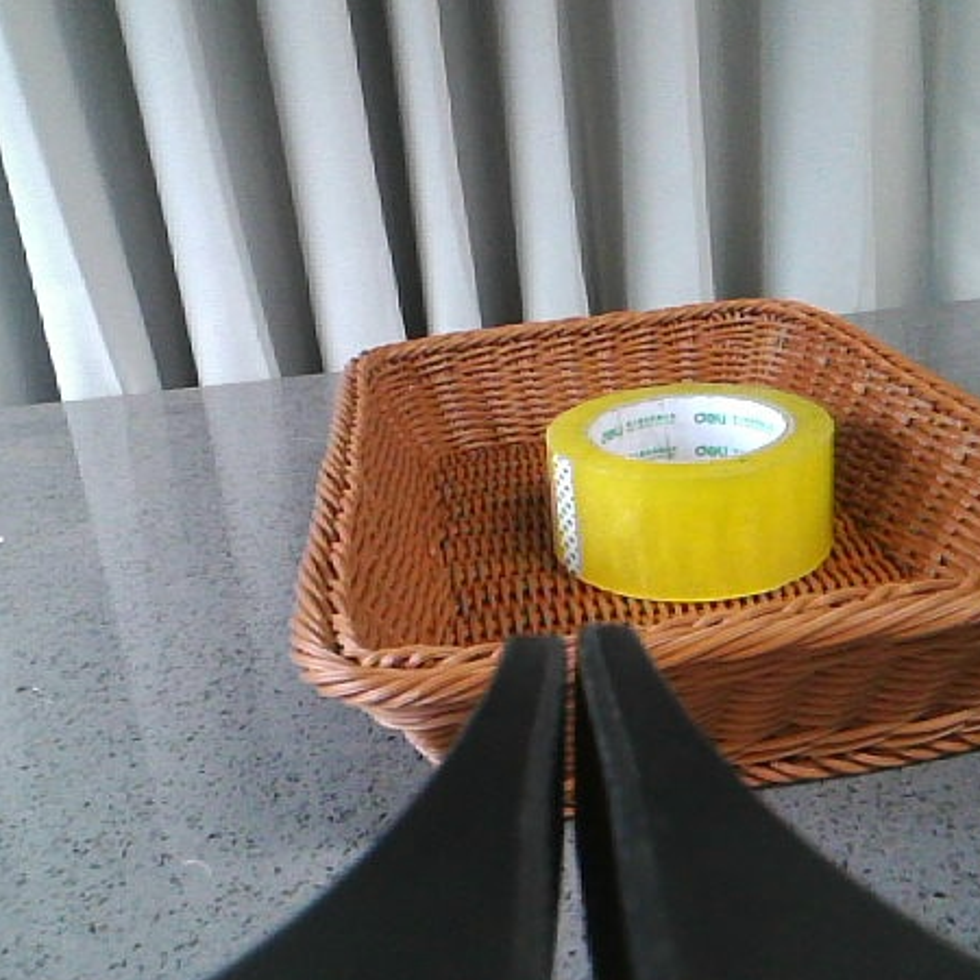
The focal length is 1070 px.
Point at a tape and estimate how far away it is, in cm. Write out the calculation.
Location: (691, 491)
Endpoints: (552, 492), (830, 492)
Size in pixels = 830 - 552 = 278 px
Real size ≈ 10.3 cm
Distance = focal length * real size / size in pixels = 1070 * 10.3 / 278 = 39.6 cm
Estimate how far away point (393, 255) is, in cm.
73.9
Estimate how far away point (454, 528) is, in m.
0.457
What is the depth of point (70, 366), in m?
0.726
